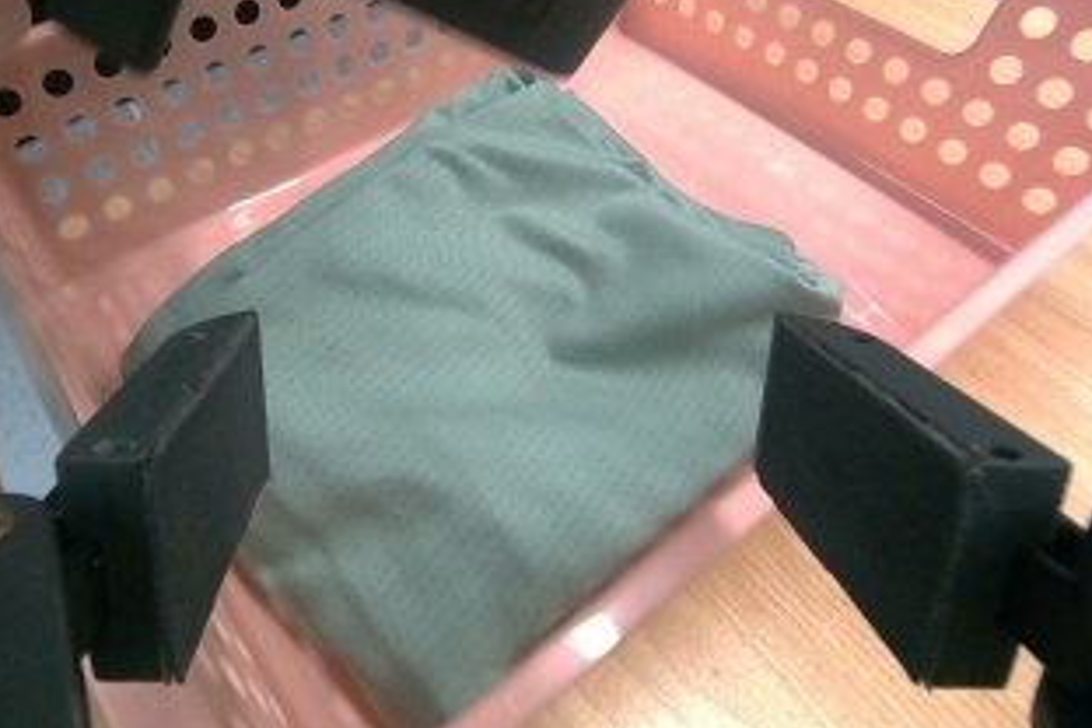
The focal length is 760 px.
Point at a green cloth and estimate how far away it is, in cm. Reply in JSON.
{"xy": [516, 309], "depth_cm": 20.7}
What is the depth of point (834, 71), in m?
0.281
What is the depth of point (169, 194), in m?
0.262
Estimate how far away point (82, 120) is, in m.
0.232
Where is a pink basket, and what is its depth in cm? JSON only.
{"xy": [936, 162], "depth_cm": 26.5}
